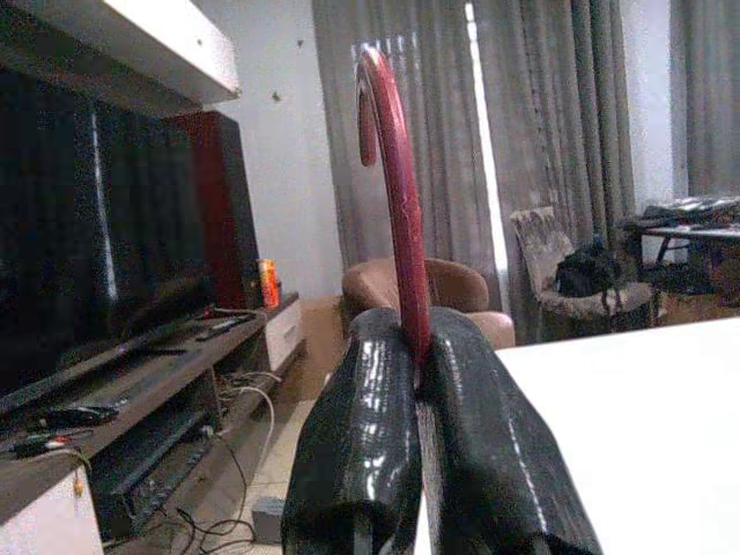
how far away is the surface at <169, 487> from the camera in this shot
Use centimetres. about 105.7 centimeters
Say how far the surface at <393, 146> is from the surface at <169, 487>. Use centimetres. about 119.1 centimeters
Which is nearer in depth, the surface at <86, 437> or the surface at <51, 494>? the surface at <51, 494>
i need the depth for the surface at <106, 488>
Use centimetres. about 92.5 centimeters
